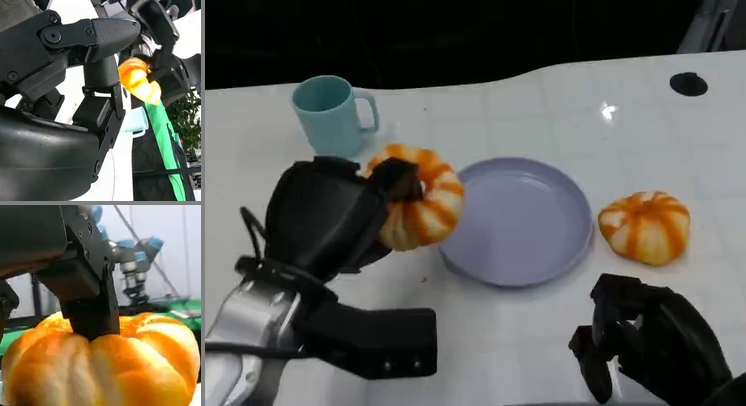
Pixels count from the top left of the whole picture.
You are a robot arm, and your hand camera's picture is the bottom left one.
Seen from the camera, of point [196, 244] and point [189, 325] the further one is point [196, 244].
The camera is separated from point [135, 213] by 6.7 ft.
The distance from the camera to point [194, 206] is 6.8 ft.
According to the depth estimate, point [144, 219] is 6.7 ft from the camera.
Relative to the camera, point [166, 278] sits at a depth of 6.7 ft.
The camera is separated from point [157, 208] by 6.7 ft.
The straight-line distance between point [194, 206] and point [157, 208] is 0.8 ft.
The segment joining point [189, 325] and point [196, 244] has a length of 4.4 ft.
